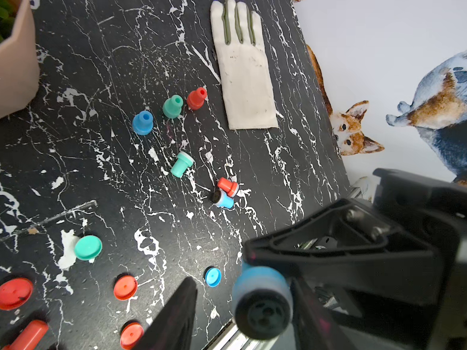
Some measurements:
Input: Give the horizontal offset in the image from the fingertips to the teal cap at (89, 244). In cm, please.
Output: Left: 18.6 cm.
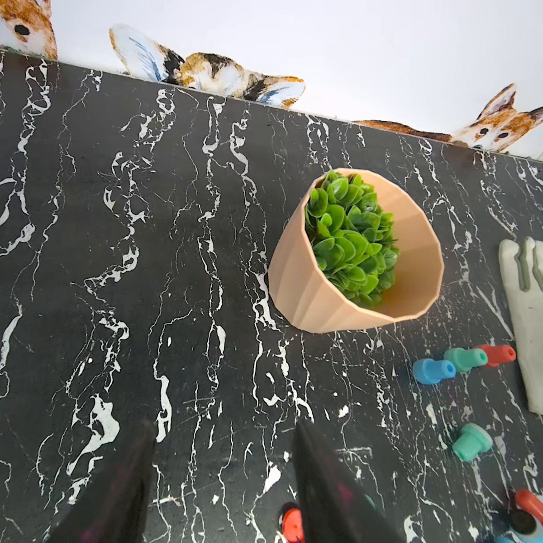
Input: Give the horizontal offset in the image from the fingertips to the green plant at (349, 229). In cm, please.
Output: Right: 9.9 cm.
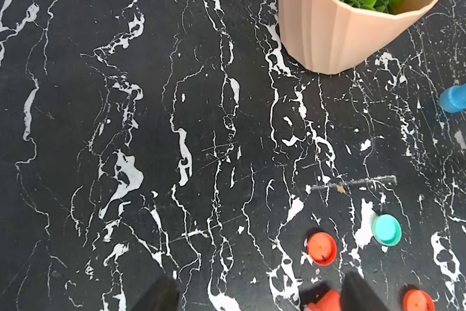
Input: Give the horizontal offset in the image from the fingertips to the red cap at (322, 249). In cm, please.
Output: Right: 5.5 cm.
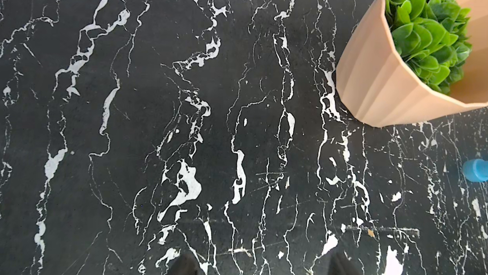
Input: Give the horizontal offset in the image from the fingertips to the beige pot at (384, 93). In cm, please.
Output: Right: 10.9 cm.
